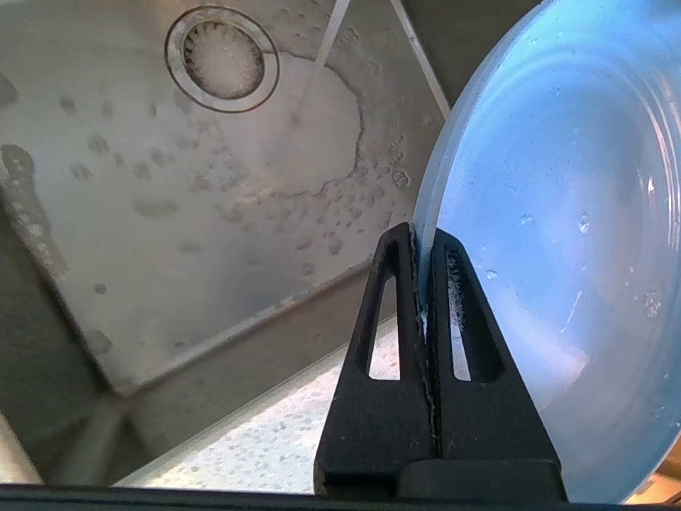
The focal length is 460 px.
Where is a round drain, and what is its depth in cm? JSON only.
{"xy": [221, 50], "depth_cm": 47.6}
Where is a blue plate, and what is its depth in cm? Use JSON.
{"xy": [568, 190], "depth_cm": 18.4}
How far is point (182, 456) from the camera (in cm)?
24.2
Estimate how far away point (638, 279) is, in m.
0.213
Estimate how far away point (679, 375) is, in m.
0.206
